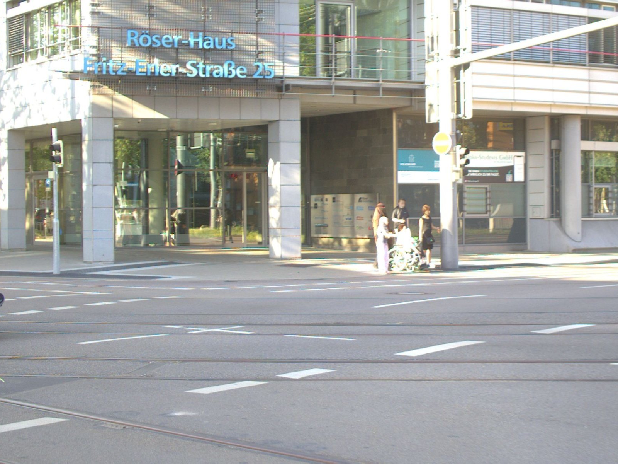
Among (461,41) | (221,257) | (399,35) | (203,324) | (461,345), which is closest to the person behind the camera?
(461,345)

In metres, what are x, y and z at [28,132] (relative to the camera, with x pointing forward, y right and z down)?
(40.49, -8.60, -3.04)

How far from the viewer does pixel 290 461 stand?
300 inches

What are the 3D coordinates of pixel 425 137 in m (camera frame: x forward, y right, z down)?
(40.06, 3.51, -2.85)

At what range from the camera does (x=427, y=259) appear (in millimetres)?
33779

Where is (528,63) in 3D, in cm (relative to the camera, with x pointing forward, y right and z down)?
(3910, 650, -494)

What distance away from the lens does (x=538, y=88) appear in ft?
129

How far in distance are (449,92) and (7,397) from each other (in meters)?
27.1

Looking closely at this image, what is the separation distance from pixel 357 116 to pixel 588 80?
7200mm

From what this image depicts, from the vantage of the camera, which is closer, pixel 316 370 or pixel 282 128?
pixel 316 370

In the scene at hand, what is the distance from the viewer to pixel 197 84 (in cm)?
3619

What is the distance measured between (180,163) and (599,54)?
13.3 meters

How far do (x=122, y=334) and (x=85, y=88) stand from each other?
2234 centimetres

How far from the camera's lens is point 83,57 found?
34.1 meters

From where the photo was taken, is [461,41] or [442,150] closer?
[461,41]

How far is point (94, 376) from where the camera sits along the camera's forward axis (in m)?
11.3

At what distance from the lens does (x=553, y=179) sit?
4162 centimetres

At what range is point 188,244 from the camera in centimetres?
4136

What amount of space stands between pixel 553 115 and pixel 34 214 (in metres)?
16.4

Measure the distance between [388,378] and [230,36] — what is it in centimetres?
2531

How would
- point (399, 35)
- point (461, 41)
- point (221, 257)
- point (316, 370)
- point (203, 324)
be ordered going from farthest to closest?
point (399, 35), point (221, 257), point (461, 41), point (203, 324), point (316, 370)

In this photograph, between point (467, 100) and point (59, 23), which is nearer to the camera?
point (467, 100)

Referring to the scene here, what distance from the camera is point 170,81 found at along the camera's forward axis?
3586cm
